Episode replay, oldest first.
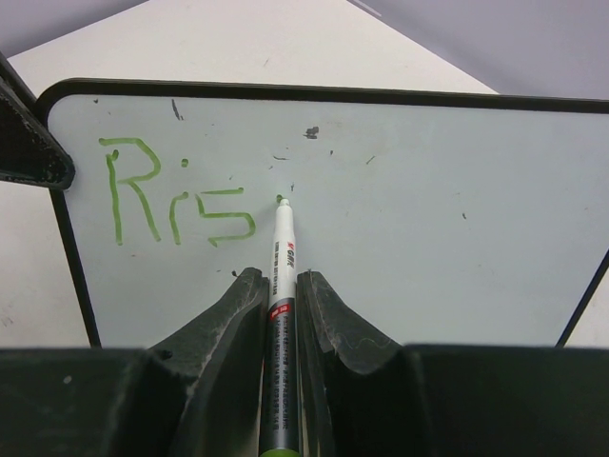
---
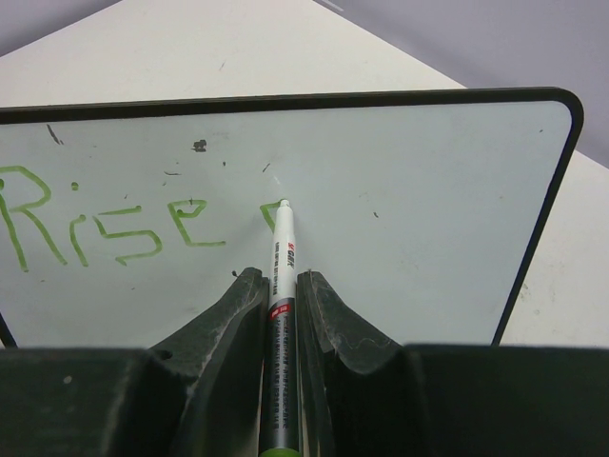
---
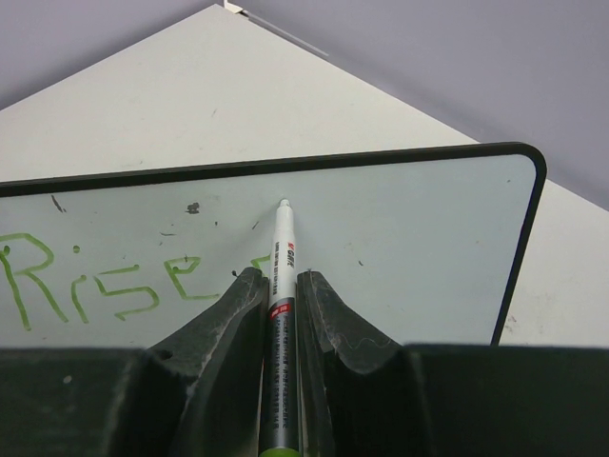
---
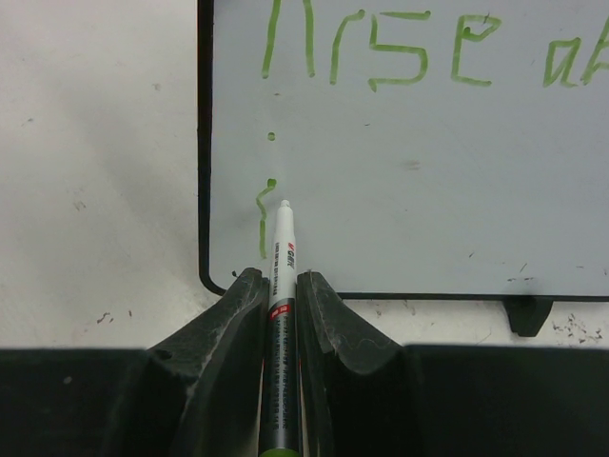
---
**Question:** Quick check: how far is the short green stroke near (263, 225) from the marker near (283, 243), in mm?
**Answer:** Around 61 mm, point to point.

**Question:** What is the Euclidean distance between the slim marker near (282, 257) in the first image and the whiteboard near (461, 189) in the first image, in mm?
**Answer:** I'd say 105 mm.

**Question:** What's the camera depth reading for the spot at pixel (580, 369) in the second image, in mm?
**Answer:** 32 mm.

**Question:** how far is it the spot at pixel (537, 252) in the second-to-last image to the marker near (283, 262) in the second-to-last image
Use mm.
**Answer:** 377 mm

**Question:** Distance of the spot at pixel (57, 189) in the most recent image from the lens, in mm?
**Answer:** The depth is 287 mm.

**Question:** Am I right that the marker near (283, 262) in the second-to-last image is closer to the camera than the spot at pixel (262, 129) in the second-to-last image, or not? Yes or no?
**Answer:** Yes.

